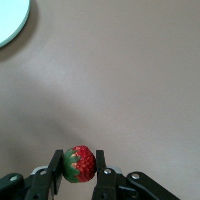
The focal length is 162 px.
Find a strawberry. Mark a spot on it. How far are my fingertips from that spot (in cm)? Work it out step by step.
Where the fingertips would meet: pixel (79, 159), depth ≈ 16.4 cm
Strawberry: pixel (79, 164), depth ≈ 13.1 cm
Forward = object depth - fingertip depth = 13.1 - 16.4 = -3.3 cm
Right of the fingertips ≈ 0.2 cm
Down from the fingertips ≈ -0.7 cm
Distance = sqrt(forward^2 + right^2 + down^2) = sqrt((-3.3)^2 + 0.2^2 + (-0.7)^2) = 3.4 cm
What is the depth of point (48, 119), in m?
0.277
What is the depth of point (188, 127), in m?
0.247
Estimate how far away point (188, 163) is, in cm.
23.5
